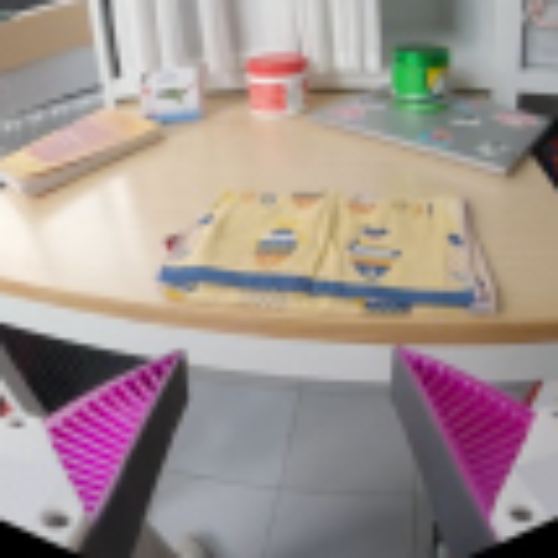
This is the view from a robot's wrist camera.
**Question:** Farther one, the point at (362, 80) or the point at (310, 341)? Format: JSON
**Answer:** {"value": "point at (362, 80)"}

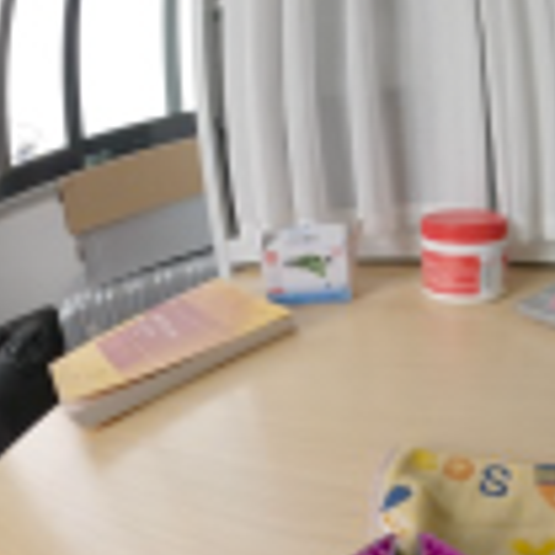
**Question:** Farther one, the point at (280, 440) or the point at (397, 72)? Format: JSON
**Answer:** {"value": "point at (397, 72)"}

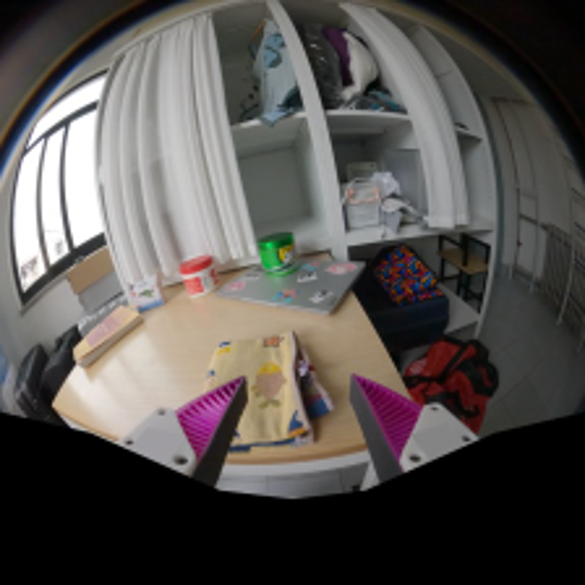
**Question:** Farther one, the point at (419, 304) or the point at (262, 270)? Format: JSON
**Answer:** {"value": "point at (419, 304)"}

